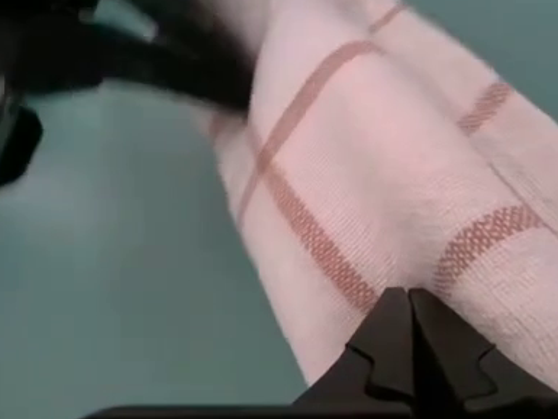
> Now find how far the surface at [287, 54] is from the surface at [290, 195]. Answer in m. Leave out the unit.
0.044
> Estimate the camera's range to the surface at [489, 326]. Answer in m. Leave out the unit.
0.089
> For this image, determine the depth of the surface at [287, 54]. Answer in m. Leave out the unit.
0.148
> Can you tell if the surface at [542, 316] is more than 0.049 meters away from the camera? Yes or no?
Yes
